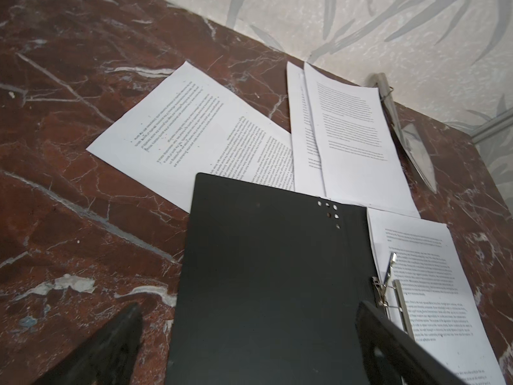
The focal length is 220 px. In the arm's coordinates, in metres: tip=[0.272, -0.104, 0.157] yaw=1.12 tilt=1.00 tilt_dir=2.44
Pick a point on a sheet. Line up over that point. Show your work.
Sheet: pixel (190, 130)
Spot straight below the gripper: (193, 316)
Gap right in the image ≈ -0.027 m
Gap up in the image ≈ 0.217 m
Image right, in the arm's axes = (cos(yaw), sin(yaw)) = (cos(1.12), sin(1.12)) = (0.436, 0.900)
Image up, in the arm's axes = (-sin(yaw), cos(yaw)) = (-0.900, 0.436)
Move = gap right × image right + gap up × image up = -0.027 × (0.436, 0.900) + 0.217 × (-0.900, 0.436) = (-0.207, 0.070) m
Goal = tip + move = (0.272, -0.104) + (-0.207, 0.070) = (0.065, -0.034) m
Length of the move = √((-0.207)² + 0.070²) = 0.219 m
Lined up before moving (within 0.02 m)? 0.219 ≥ 0.02, so no
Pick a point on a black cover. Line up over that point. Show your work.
Black cover: pixel (278, 273)
Spot straight below the gripper: (193, 316)
Gap right in the image ≈ 0.098 m
Gap up in the image ≈ 0.042 m
Image right, in the arm's axes = (cos(yaw), sin(yaw)) = (cos(1.12), sin(1.12)) = (0.436, 0.900)
Image up, in the arm's axes = (-sin(yaw), cos(yaw)) = (-0.900, 0.436)
Move = gap right × image right + gap up × image up = 0.098 × (0.436, 0.900) + 0.042 × (-0.900, 0.436) = (0.005, 0.107) m
Goal = tip + move = (0.272, -0.104) + (0.005, 0.107) = (0.277, 0.003) m
Length of the move = √(0.005² + 0.107²) = 0.107 m
Lined up before moving (within 0.02 m)? 0.107 ≥ 0.02, so no
